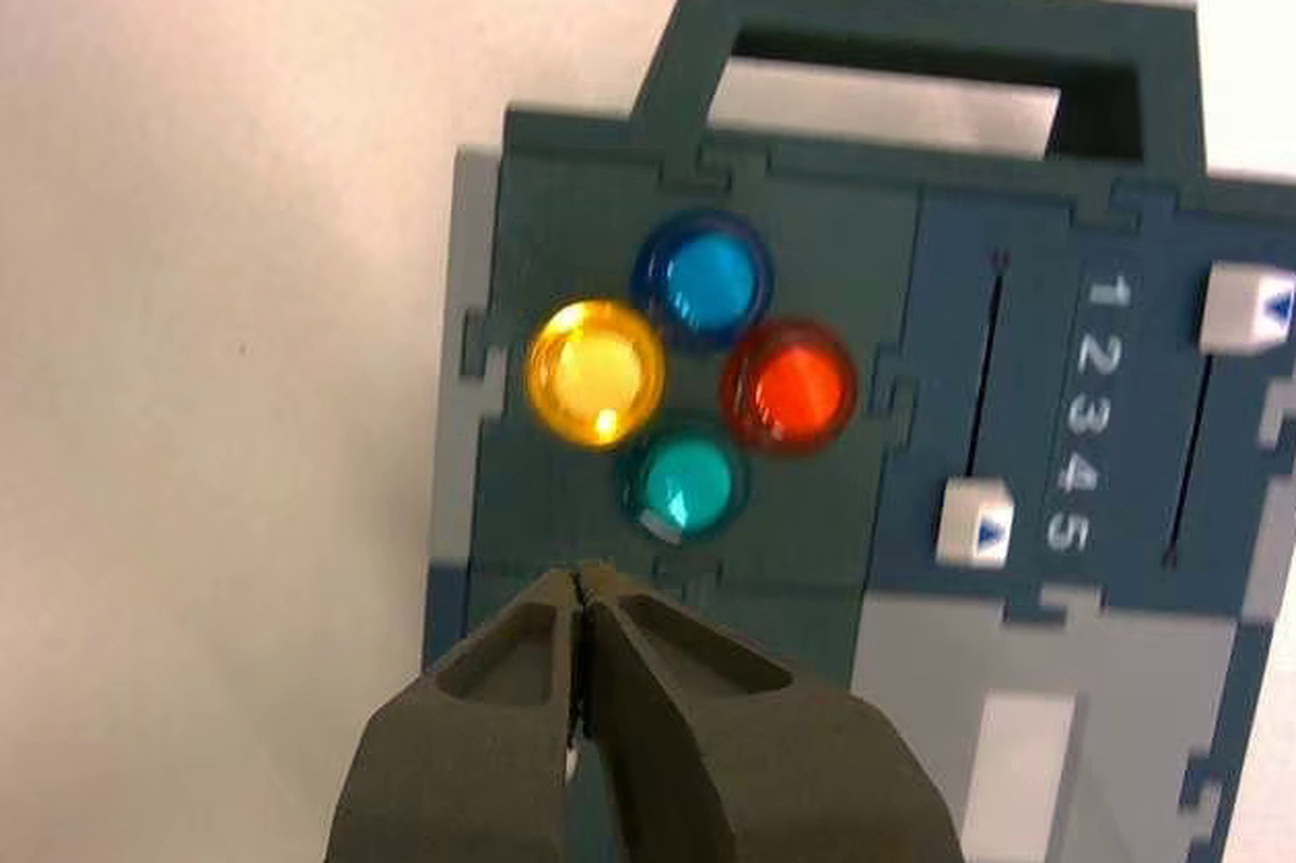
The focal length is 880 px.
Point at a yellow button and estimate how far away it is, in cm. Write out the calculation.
Location: (596, 367)
Edge pixels: (594, 301), (594, 445)
Apparent size = 445 - 301 = 144 px
Physical size ≈ 3.4 cm
Distance from the camera = focal length × physical size / apparent size = 880 × 3.4 / 144 = 20.8 cm
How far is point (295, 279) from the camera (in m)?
0.290
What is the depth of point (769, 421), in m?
0.205
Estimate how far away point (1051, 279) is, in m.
0.208
